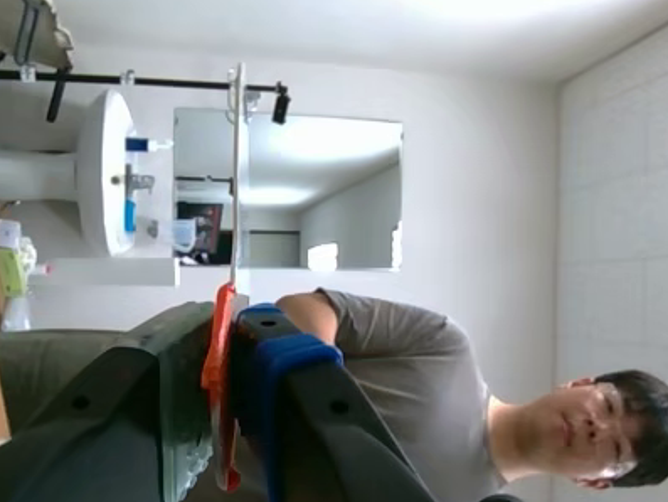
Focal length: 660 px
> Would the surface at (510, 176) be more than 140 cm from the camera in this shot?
yes
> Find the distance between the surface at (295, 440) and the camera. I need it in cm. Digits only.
8.4
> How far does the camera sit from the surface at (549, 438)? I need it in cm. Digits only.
96.5
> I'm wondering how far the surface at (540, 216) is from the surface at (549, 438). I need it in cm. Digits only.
182.4
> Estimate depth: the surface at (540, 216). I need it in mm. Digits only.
2672
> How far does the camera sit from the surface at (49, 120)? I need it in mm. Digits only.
2141
